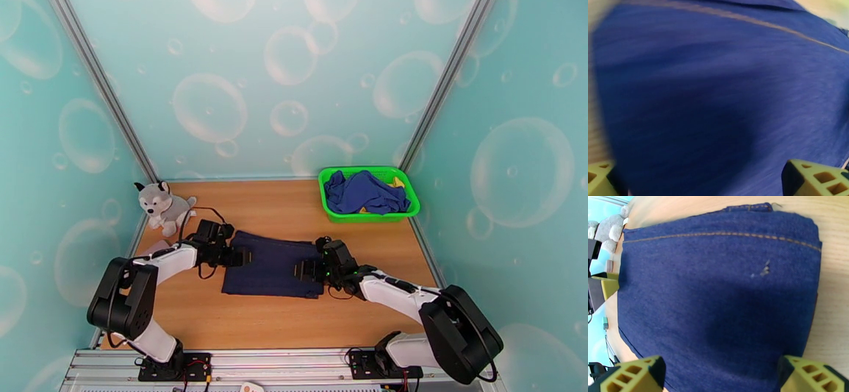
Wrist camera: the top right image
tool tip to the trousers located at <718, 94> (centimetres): 4.5
